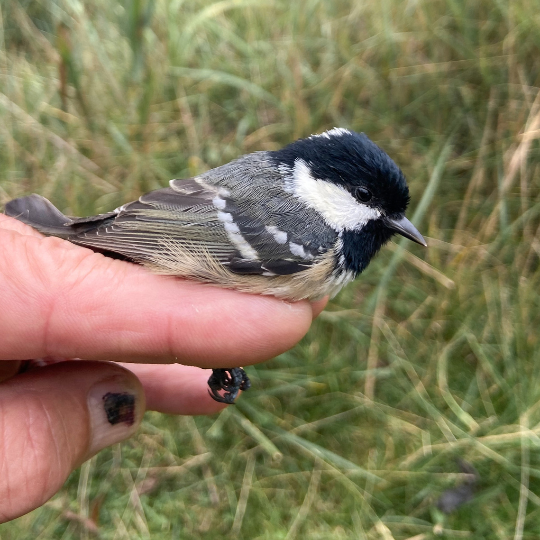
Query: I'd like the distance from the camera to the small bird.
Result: 158 mm
